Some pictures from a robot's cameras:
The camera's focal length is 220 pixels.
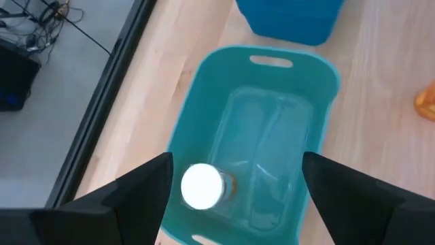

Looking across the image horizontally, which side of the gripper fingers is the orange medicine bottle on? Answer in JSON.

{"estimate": "right"}

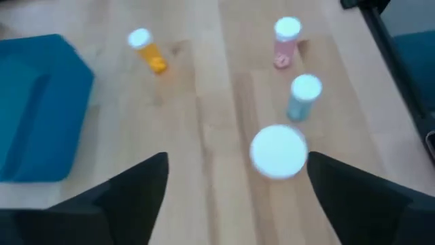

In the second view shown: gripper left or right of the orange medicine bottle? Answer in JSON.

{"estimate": "right"}

